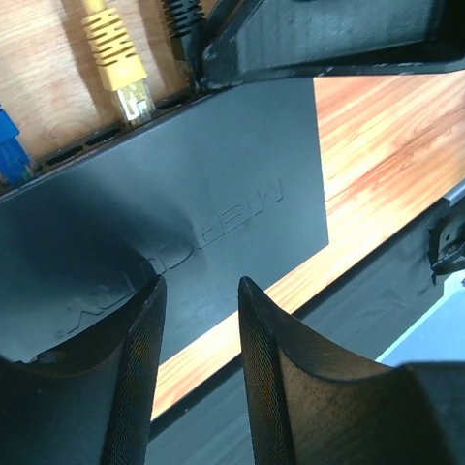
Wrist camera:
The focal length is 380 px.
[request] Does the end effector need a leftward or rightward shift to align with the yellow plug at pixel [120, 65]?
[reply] left
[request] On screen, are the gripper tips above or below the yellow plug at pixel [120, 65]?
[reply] below
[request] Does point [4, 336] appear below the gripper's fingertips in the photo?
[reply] yes
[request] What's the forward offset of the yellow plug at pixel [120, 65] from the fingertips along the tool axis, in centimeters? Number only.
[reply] 3.6
